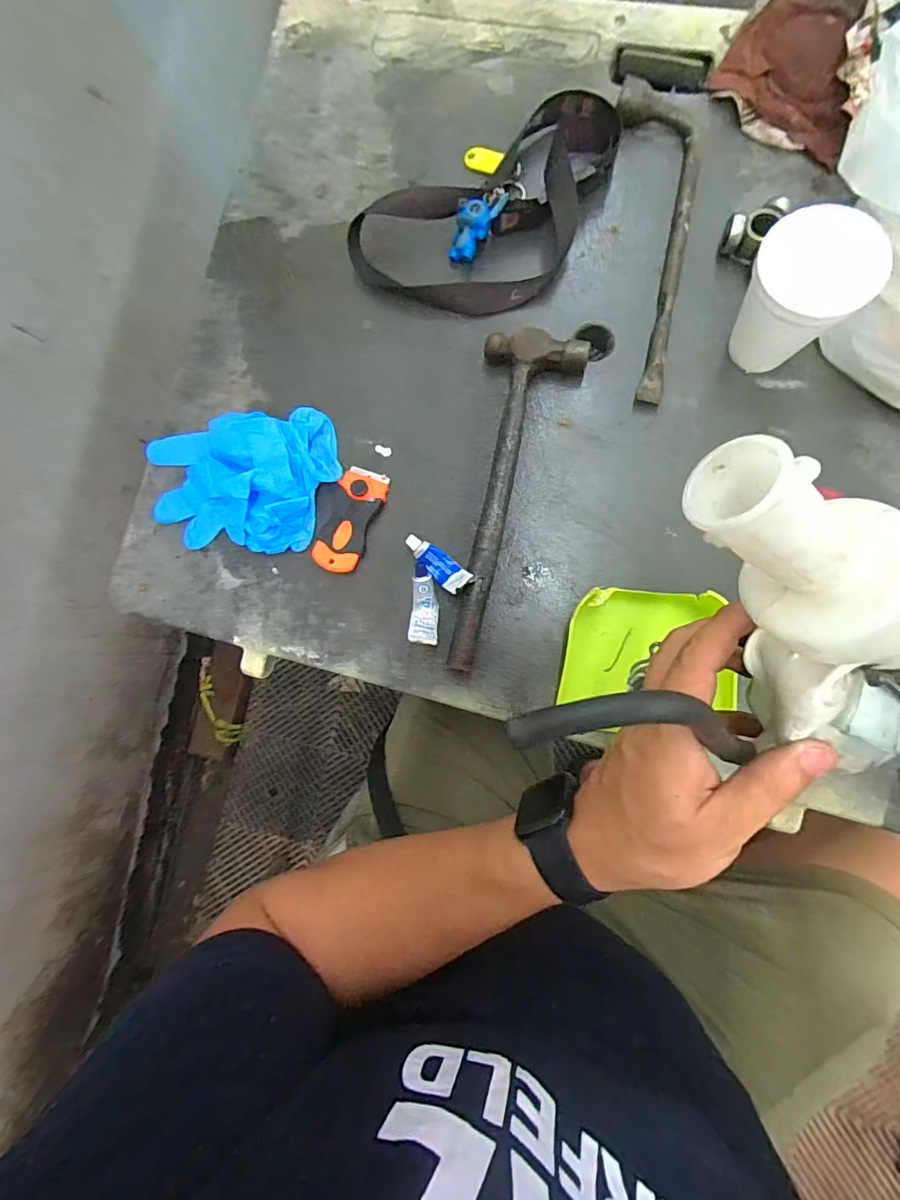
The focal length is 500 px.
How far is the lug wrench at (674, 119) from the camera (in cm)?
42.9
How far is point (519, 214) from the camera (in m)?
0.430
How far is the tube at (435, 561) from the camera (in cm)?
41.7
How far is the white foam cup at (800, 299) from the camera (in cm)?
37.5
